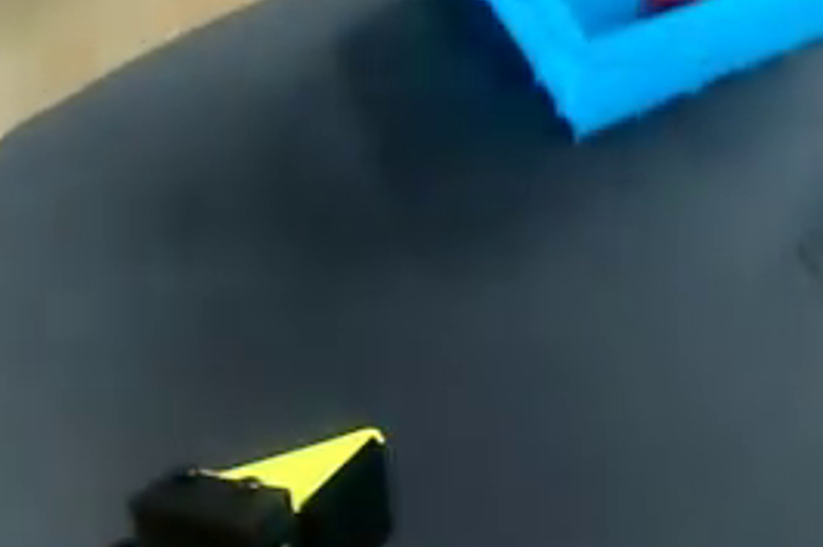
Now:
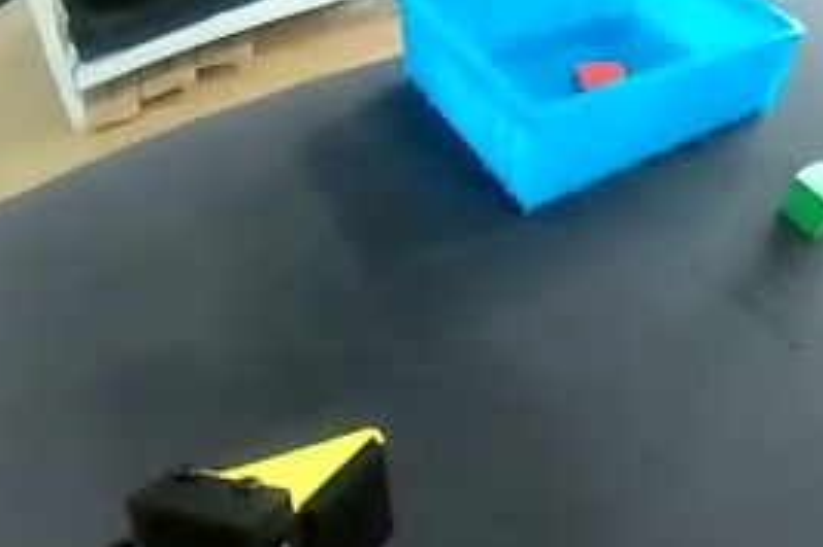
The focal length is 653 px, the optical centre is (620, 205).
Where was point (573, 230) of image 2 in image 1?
[629, 161]
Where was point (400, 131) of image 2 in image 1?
[449, 24]
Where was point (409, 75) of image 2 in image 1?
out of view
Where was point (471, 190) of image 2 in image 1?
[522, 106]
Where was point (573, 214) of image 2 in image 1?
[630, 143]
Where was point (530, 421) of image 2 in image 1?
[559, 386]
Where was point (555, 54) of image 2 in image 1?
out of view
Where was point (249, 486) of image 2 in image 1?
on the gripper
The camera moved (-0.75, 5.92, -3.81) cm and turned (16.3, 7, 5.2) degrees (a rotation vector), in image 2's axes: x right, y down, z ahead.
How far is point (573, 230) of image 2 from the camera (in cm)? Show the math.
Same point in image 1: (629, 161)
Lens distortion: small
Corrected for the turn = (629, 161) rotated by (-16.3, -7, -5.2) degrees = (552, 352)
Parallax in y = 352 - 230 = 122 px
Pixels from centre = 352 - 205 = 147 px
Depth = (focal length * move down - pixels from centre * move ahead) / parallax = (653 * 5.92 - 147 * (-3.81)) / 122 = (3865.76 - (-560.07)) / 122 = 4425.83 / 122 = 36.3 cm
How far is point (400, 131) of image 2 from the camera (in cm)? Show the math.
Same point in image 1: (449, 24)
Lens distortion: too large to triangulate
Depth by eye ≈ 39.8 cm
